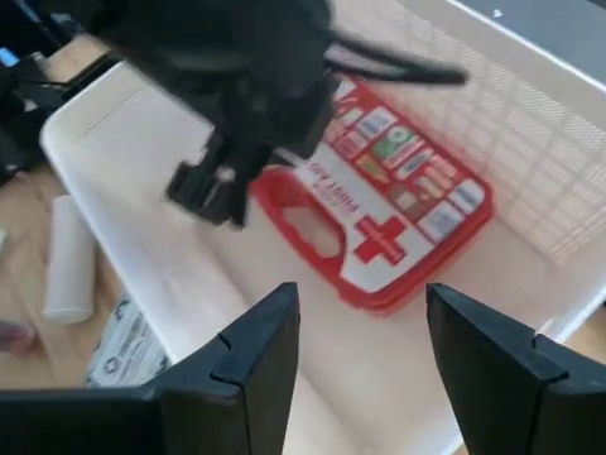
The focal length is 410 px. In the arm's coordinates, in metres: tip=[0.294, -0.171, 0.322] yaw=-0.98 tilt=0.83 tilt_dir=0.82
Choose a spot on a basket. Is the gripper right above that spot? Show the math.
Basket: at (599, 175)
Spot straight below the gripper: (422, 391)
Error right in the picture ≈ 0.138 m
Error up in the picture ≈ 0.125 m
Picture right, in the arm's axes = (cos(yaw), sin(yaw)) = (cos(-0.98), sin(-0.98)) = (0.557, -0.830)
Picture up, in the arm's axes = (-sin(yaw), cos(yaw)) = (0.830, 0.557)
Move = error right × picture right + error up × picture up = 0.138 × (0.557, -0.830) + 0.125 × (0.830, 0.557) = (0.181, -0.045) m
New position = tip + move = (0.294, -0.171) + (0.181, -0.045) = (0.475, -0.216) m
Length of the move = √(0.181² + (-0.045)²) = 0.187 m
Lined up (within 0.02 m)? 0.187 ≥ 0.02, so no
